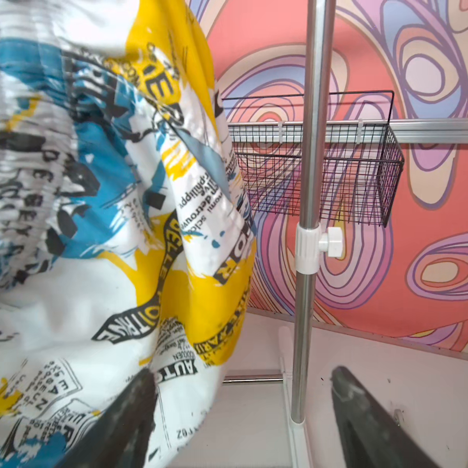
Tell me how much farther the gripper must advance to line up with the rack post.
about 183mm
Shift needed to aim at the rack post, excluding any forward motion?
64mm right, 10mm up
